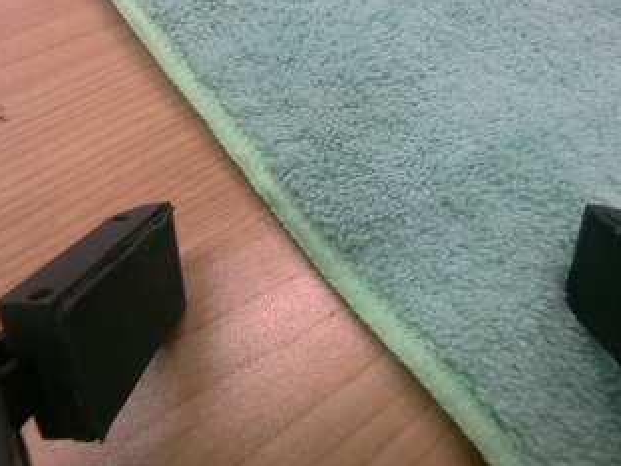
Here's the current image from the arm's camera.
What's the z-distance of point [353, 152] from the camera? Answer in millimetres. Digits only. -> 105
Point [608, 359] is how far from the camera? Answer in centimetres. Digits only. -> 8.1
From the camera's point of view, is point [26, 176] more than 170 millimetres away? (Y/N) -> N.
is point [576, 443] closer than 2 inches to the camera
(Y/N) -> N.
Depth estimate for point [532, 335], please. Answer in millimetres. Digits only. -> 84
